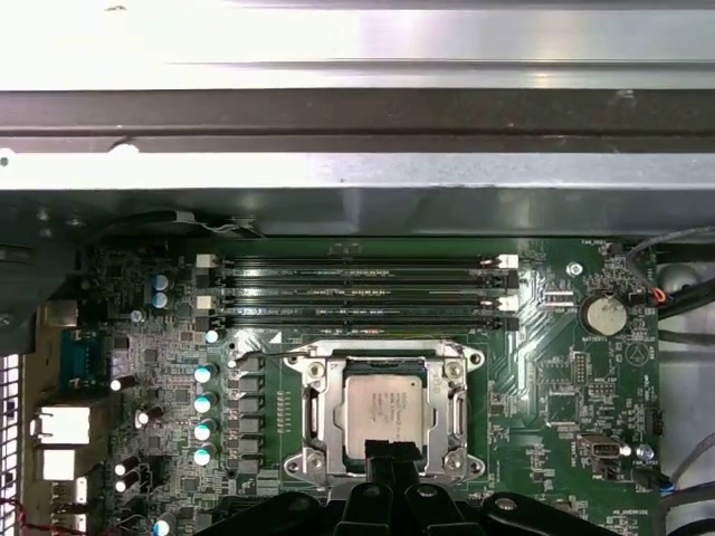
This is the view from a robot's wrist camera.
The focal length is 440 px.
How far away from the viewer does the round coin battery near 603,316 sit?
Approx. 22.3 centimeters.
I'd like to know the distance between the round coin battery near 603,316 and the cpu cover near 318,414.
Approx. 15.3 centimeters.
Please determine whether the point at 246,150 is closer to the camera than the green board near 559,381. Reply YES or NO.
YES.
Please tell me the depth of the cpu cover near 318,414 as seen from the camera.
Approx. 22.2 centimeters.
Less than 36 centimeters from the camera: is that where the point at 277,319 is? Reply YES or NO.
YES.
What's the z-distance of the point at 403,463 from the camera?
Approx. 13.5 centimeters.
